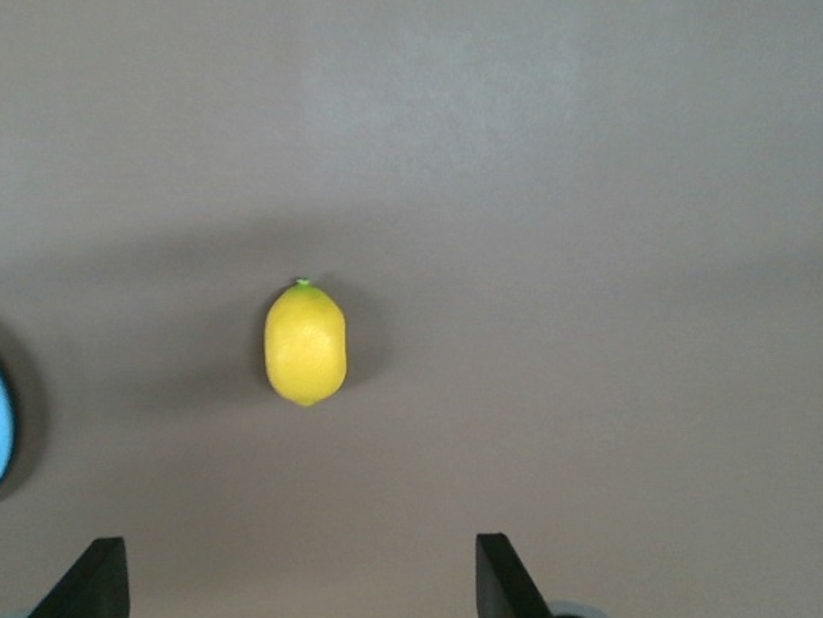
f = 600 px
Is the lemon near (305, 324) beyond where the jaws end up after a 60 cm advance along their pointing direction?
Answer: no
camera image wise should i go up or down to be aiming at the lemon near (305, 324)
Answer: up
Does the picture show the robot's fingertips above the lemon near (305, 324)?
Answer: no
